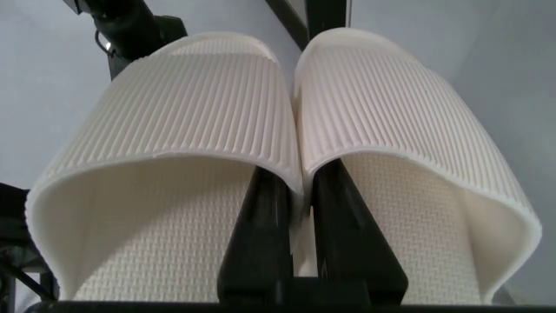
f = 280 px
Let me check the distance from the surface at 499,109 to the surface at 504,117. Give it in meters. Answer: ~0.013 m
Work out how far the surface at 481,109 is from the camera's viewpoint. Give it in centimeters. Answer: ~39.0 cm
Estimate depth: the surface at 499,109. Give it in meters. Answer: ~0.380 m
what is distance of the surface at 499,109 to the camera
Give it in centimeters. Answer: ~38.0 cm
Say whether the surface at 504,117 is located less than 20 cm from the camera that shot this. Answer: No
